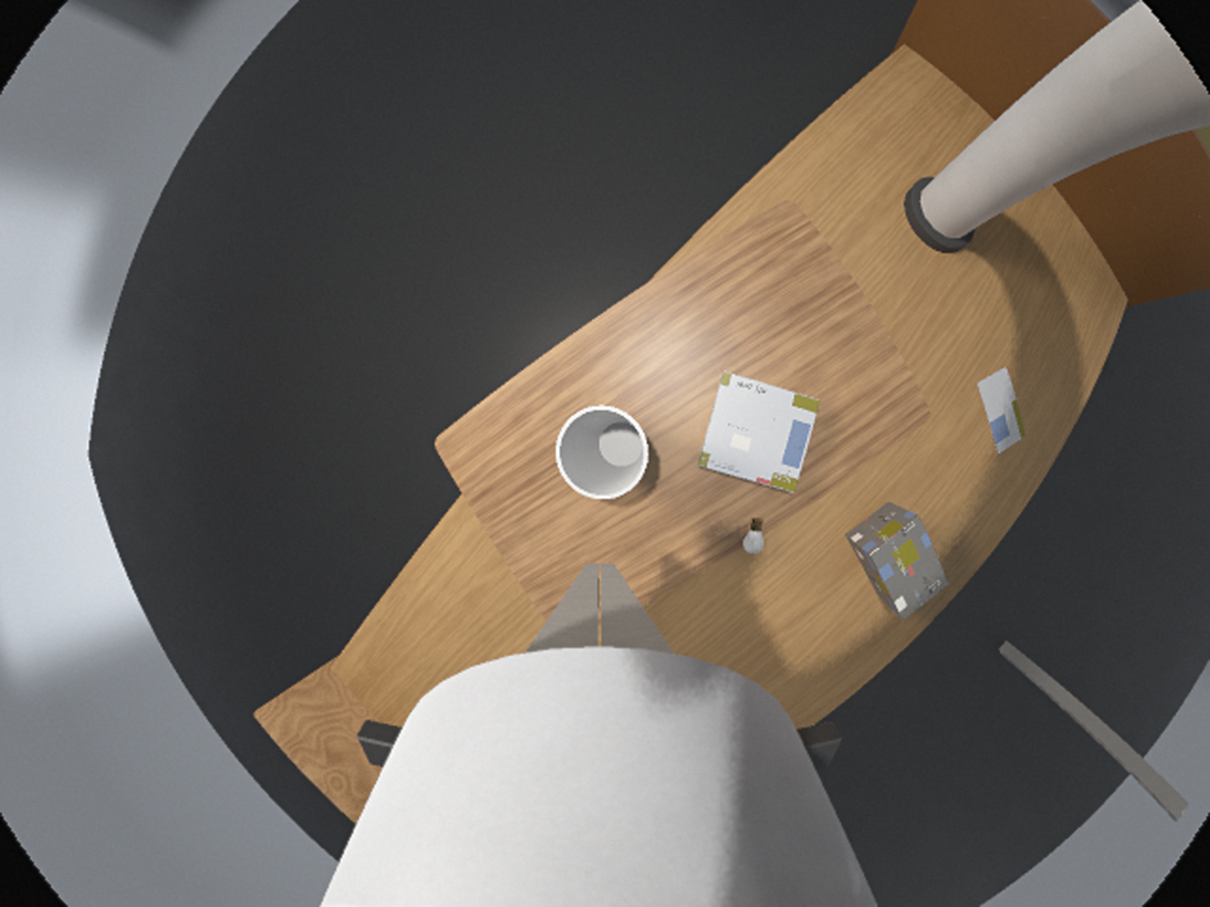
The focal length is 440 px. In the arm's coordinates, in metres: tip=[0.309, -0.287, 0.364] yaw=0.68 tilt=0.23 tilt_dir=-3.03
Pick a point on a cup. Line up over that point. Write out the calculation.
Cup: pixel (602, 452)
Going straight down, the gripper lands at: (657, 472)
Error right in the picture ≈ -0.055 m
Error up in the picture ≈ 0.018 m
Picture right, in the arm's axes = (cos(yaw), sin(yaw)) = (cos(0.68), sin(0.68)) = (0.778, 0.629)
Picture up, in the arm's axes = (-sin(yaw), cos(yaw)) = (-0.629, 0.778)
Move = error right × picture right + error up × picture up = -0.055 × (0.778, 0.629) + 0.018 × (-0.629, 0.778) = (-0.054, -0.021) m
Target = tip + move = (0.309, -0.287) + (-0.054, -0.021) = (0.255, -0.308) m
Distance to move = √((-0.054)² + (-0.021)²) = 0.058 m
Lined up to begin with (within 0.02 m)? 0.058 ≥ 0.02, so no
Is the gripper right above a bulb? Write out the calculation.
Bulb: pixel (755, 537)
Going straight down, the gripper lands at: (657, 472)
Error right in the picture ≈ 0.099 m
Error up in the picture ≈ -0.058 m
Picture right, in the arm's axes = (cos(yaw), sin(yaw)) = (cos(0.68), sin(0.68)) = (0.778, 0.629)
Picture up, in the arm's axes = (-sin(yaw), cos(yaw)) = (-0.629, 0.778)
Move = error right × picture right + error up × picture up = 0.099 × (0.778, 0.629) + (-0.058) × (-0.629, 0.778) = (0.114, 0.017) m
Target = tip + move = (0.309, -0.287) + (0.114, 0.017) = (0.423, -0.270) m
Distance to move = √(0.114² + 0.017²) = 0.115 m
Lined up (within 0.02 m)? 0.115 ≥ 0.02, so no
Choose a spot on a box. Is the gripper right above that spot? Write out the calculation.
Box: pixel (759, 431)
Going straight down, the gripper lands at: (657, 472)
Error right in the picture ≈ 0.096 m
Error up in the picture ≈ 0.044 m
Picture right, in the arm's axes = (cos(yaw), sin(yaw)) = (cos(0.68), sin(0.68)) = (0.778, 0.629)
Picture up, in the arm's axes = (-sin(yaw), cos(yaw)) = (-0.629, 0.778)
Move = error right × picture right + error up × picture up = 0.096 × (0.778, 0.629) + 0.044 × (-0.629, 0.778) = (0.047, 0.095) m
Target = tip + move = (0.309, -0.287) + (0.047, 0.095) = (0.356, -0.192) m
Distance to move = √(0.047² + 0.095²) = 0.106 m
Lined up (within 0.02 m)? 0.106 ≥ 0.02, so no
